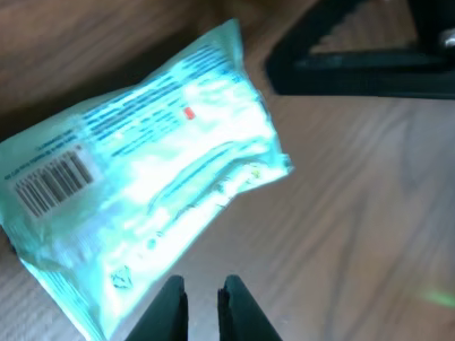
<question>In the real world, how long is the barcode at x=57, y=181, in inches? Round it.</question>
<answer>1 inch.</answer>
